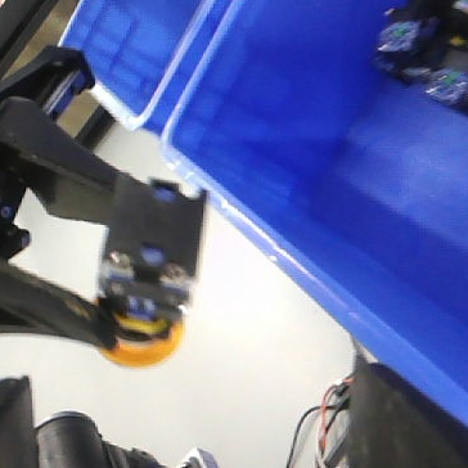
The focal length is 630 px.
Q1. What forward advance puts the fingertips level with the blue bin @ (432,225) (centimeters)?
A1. 35.3 centimeters

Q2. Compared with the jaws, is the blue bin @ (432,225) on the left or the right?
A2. right

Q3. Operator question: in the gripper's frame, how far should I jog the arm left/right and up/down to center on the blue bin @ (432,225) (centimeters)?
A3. right 18.4 centimeters, down 8.3 centimeters

